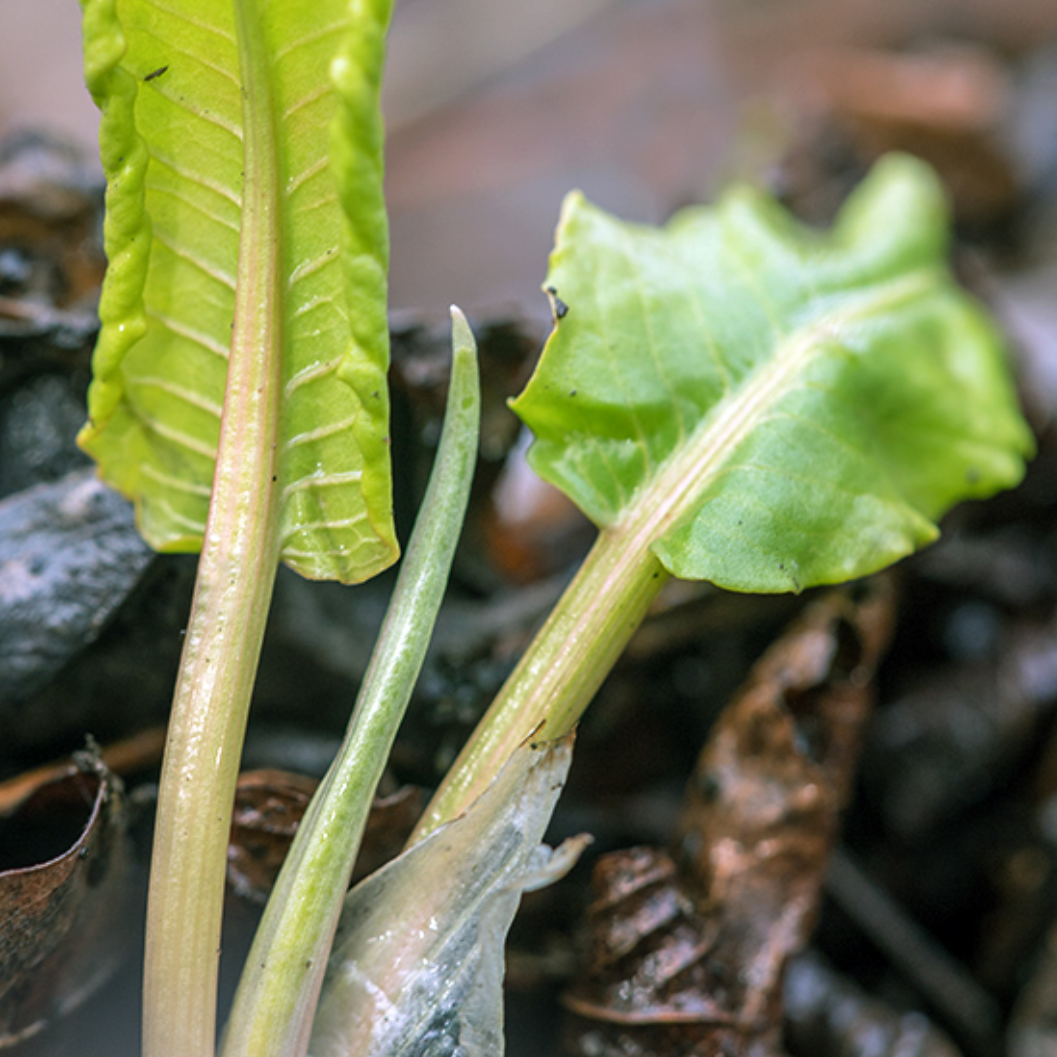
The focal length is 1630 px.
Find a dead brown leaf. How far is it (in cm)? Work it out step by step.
Position in the image: (782, 788)
Opposite edges: (742, 1017), (842, 590)
Size in the image = sqrt((842 - 742)^2 + (1017 - 590)^2) = 439 px
True size: about 3.0 cm
Depth = focal length * true size / size in the image = 1630 * 3.0 / 439 = 11.1 cm
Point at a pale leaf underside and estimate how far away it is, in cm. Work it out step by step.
Position in the image: (773, 384)
Opposite edges: (534, 378), (1009, 391)
Size in the image = sqrt((1009 - 534)^2 + (391 - 378)^2) = 475 px
True size: about 3.2 cm
Depth = focal length * true size / size in the image = 1630 * 3.2 / 475 = 11.0 cm
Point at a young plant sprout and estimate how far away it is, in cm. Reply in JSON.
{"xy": [283, 466], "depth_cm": 9.5}
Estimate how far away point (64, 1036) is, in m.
0.10
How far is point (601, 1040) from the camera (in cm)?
10.2
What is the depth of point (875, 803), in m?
0.14
